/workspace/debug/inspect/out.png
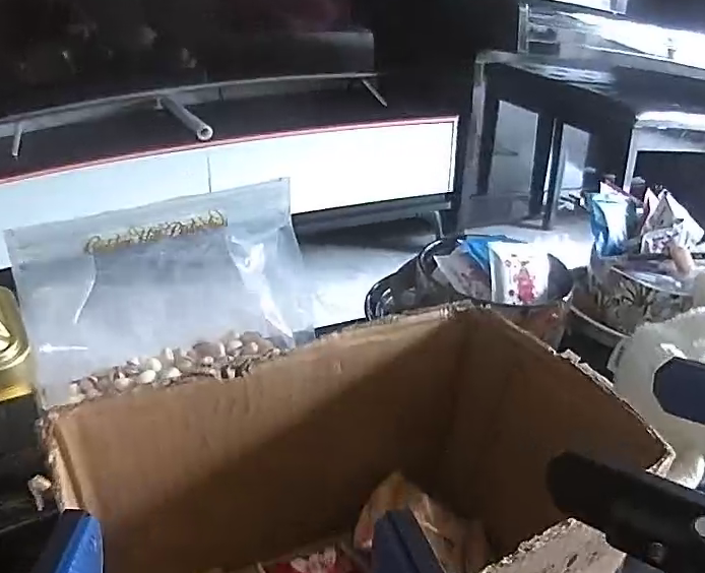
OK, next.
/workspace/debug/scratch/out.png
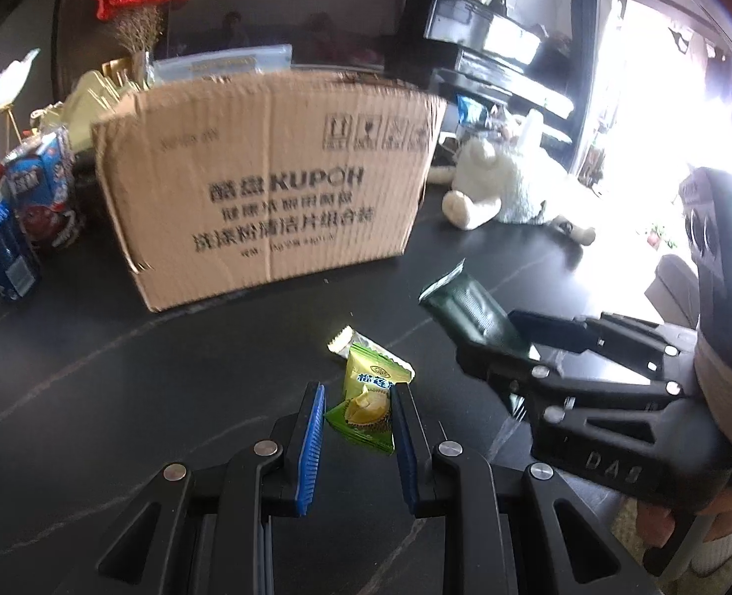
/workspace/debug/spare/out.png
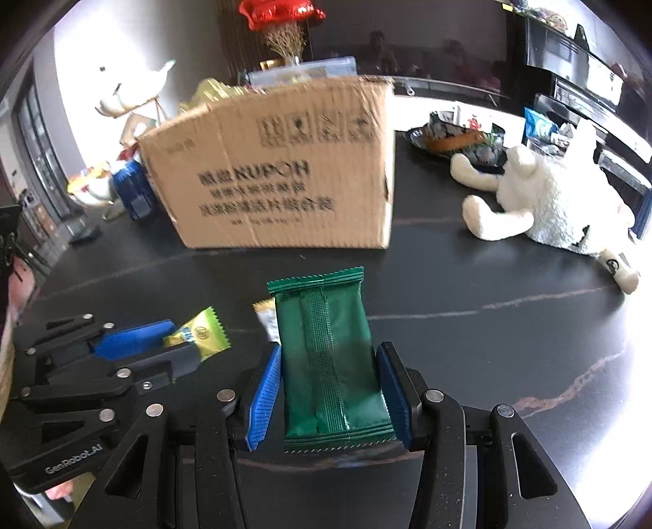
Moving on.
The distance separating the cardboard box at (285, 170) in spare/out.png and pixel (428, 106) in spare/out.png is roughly 1.244 m.
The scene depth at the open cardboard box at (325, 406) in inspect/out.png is 0.317 m.
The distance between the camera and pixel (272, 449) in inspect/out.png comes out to 0.309 m.
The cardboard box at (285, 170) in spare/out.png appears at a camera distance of 0.182 m.
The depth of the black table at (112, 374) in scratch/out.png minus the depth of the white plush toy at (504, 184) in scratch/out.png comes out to -0.197 m.
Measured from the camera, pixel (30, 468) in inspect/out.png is 0.302 m away.
